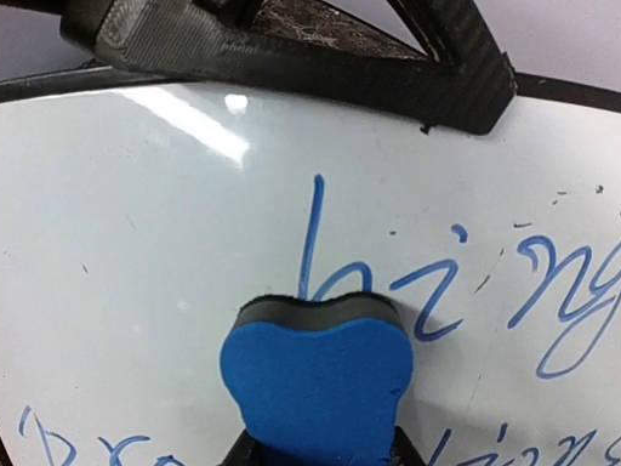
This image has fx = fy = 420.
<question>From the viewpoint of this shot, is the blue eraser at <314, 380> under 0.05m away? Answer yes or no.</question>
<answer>no</answer>
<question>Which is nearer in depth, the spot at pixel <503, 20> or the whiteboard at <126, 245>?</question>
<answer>the whiteboard at <126, 245></answer>
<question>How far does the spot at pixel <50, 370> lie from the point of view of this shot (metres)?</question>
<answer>0.098m or so.</answer>
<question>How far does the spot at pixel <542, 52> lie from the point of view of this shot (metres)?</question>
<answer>Looks like 0.376m.</answer>
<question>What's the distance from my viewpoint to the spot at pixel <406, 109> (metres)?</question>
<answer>0.079m.</answer>
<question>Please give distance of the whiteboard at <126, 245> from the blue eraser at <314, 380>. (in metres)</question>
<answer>Best guess: 0.052m.</answer>
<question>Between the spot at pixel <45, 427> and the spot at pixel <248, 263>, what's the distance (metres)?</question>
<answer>~0.090m</answer>
